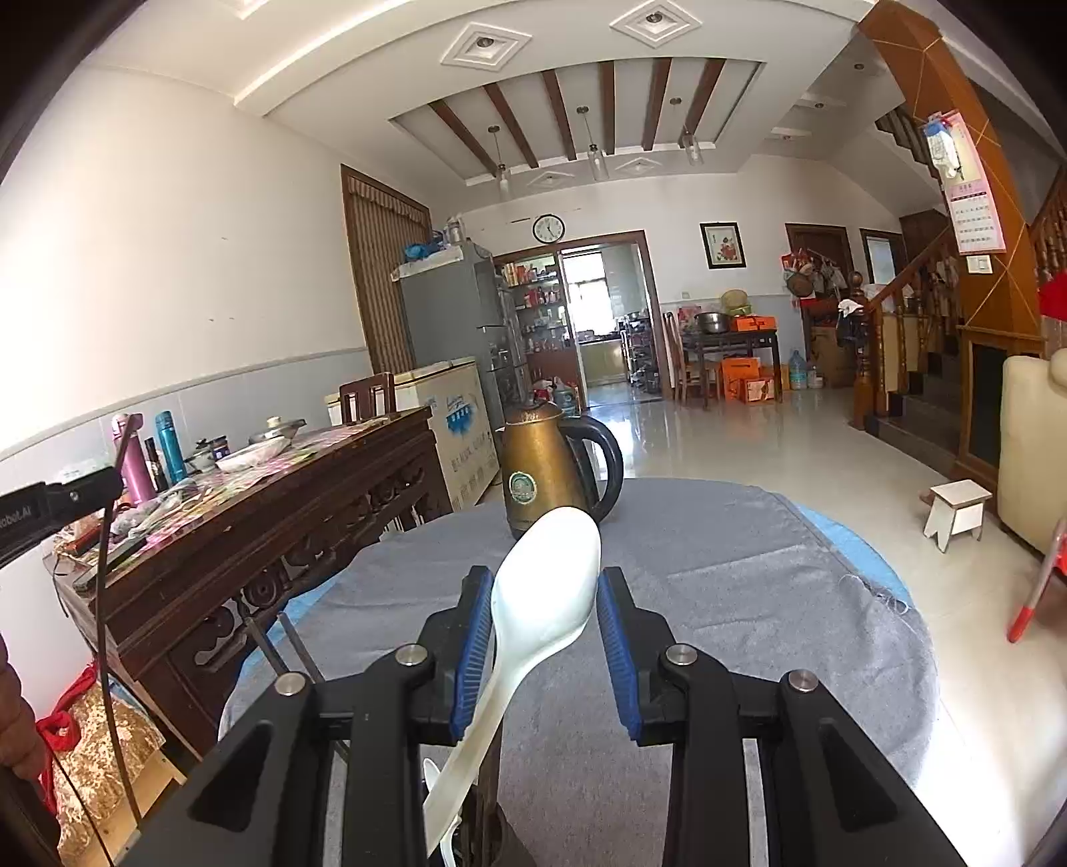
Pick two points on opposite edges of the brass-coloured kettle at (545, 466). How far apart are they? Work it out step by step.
Actual size ≈ 19.2 cm
Endpoints: (502, 475), (620, 452)
Size in the image = √((620 − 502)² + (475 − 452)²) = 120 px
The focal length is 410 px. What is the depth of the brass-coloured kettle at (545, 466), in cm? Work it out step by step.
Distance = focal length × actual size ÷ size in the image = 410 × 19.2 ÷ 120 = 65.6 cm
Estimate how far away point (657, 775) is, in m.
0.24
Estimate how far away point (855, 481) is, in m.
1.79
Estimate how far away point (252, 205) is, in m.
1.39
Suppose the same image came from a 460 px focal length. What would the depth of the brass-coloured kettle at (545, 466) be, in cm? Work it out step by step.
Distance = focal length × actual size ÷ size in the image = 460 × 19.2 ÷ 120 = 73.6 cm
